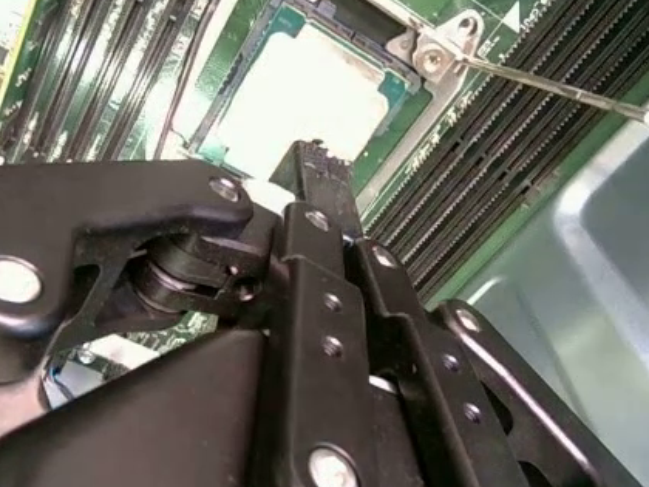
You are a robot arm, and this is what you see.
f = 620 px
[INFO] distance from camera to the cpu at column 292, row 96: 0.189 meters
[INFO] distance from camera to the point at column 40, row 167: 0.091 meters
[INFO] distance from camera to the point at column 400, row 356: 0.104 meters
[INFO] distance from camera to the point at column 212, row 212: 0.110 meters
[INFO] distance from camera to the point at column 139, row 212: 0.097 meters
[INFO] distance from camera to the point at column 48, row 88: 0.185 meters
